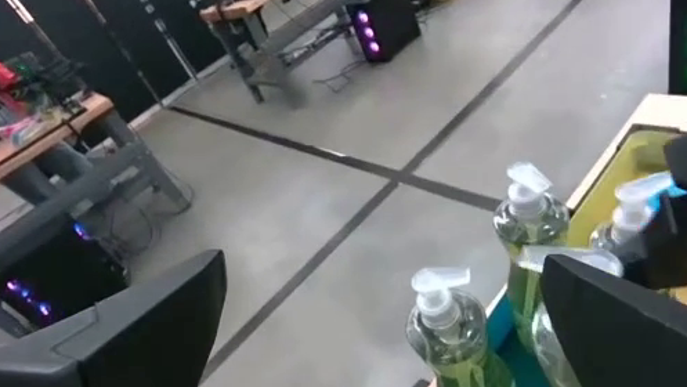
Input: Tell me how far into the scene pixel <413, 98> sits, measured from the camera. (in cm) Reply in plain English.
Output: I'd say 288 cm.
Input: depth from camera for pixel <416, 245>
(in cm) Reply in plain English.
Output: I'd say 192 cm.
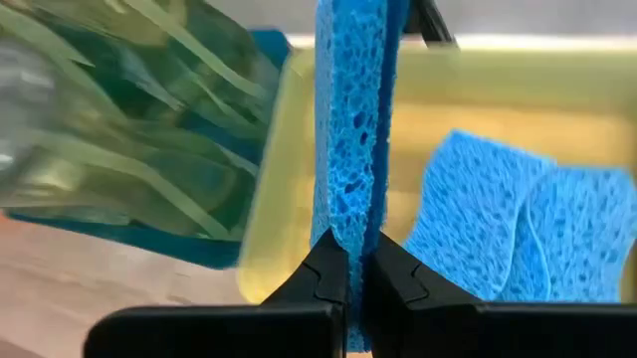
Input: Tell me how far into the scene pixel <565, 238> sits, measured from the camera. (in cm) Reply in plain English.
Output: I'd say 20 cm.
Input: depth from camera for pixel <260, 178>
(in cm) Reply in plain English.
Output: I'd say 22 cm.
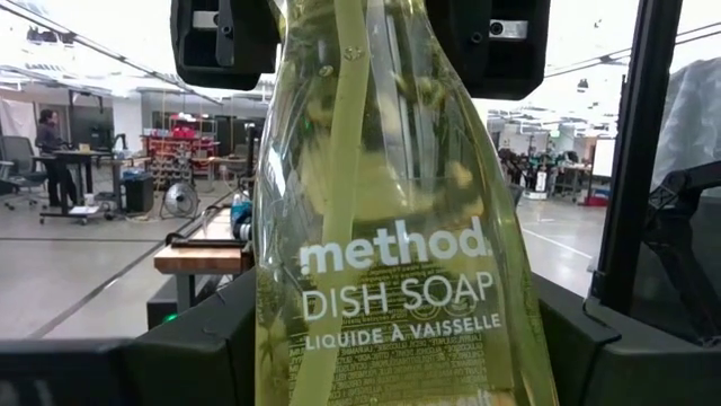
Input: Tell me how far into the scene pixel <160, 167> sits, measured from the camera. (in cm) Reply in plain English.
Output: I'd say 527 cm.
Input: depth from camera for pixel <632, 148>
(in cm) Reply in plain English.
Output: I'd say 45 cm.
